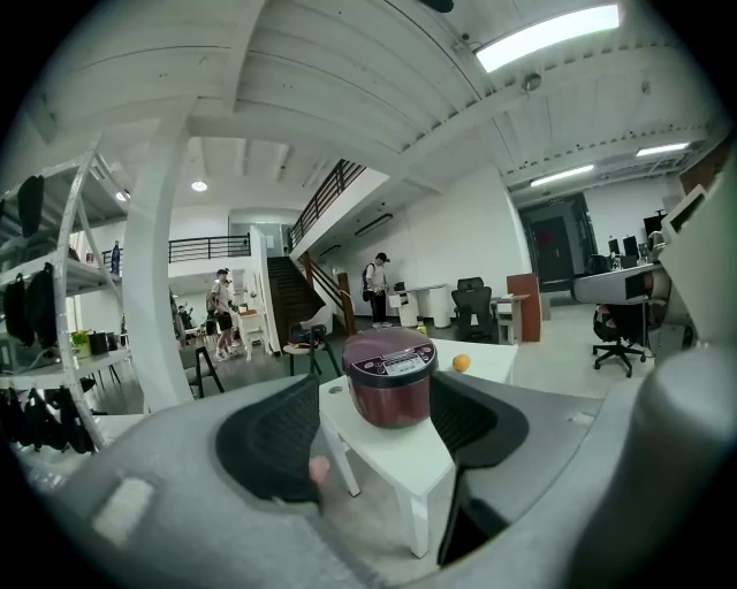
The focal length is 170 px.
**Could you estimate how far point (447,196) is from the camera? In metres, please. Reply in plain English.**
From the lens, point (447,196) is about 2.76 metres away.

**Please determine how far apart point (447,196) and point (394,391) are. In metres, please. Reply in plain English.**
From point (447,196) to point (394,391) it is 3.36 metres.

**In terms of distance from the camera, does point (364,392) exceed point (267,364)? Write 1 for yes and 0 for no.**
0

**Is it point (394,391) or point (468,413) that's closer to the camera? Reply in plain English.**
In the depth comparison of point (394,391) and point (468,413), the closer one is point (468,413).

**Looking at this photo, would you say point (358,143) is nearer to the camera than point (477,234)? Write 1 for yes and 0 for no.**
1

